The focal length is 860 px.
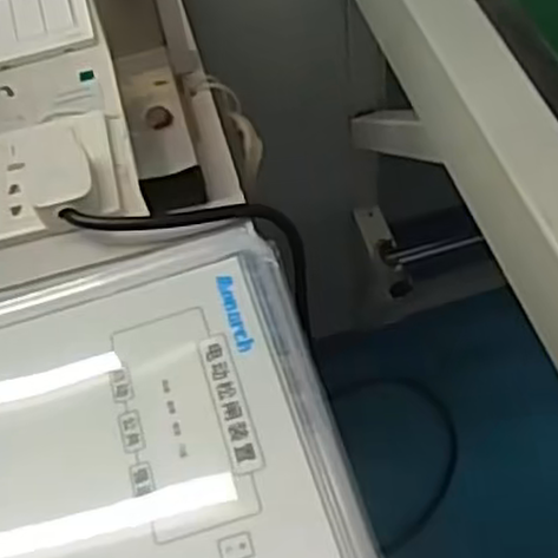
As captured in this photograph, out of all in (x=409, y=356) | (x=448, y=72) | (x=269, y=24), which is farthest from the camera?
(x=409, y=356)

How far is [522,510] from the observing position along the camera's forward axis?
3.562ft

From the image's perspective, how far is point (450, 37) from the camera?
1.681 ft

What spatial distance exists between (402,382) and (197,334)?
0.871 metres

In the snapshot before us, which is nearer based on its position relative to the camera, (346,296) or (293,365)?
(293,365)

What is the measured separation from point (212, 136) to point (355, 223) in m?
0.462

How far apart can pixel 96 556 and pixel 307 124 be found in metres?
0.688

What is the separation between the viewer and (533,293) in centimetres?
47.2

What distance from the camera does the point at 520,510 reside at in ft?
3.563

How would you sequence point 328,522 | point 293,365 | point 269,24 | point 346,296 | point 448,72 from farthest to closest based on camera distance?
point 346,296 → point 269,24 → point 448,72 → point 293,365 → point 328,522

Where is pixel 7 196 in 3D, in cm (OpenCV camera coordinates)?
(-16.5, -5.0, 51.6)

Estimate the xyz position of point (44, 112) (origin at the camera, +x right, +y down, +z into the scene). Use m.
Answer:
(-0.155, -0.110, 0.558)

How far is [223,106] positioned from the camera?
0.585 m

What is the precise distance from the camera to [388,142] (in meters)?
0.715

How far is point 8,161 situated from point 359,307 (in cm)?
57.7

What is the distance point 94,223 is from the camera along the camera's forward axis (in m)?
0.494

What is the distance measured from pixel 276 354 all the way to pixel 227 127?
0.824 feet

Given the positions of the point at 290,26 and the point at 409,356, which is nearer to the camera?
the point at 290,26

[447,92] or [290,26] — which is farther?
[290,26]

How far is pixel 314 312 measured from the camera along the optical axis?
3.360ft

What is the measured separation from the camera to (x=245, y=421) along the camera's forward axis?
35.3cm

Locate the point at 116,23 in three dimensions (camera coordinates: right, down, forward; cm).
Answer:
(-10.0, -15.7, 51.7)

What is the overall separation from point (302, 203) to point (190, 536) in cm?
67.5
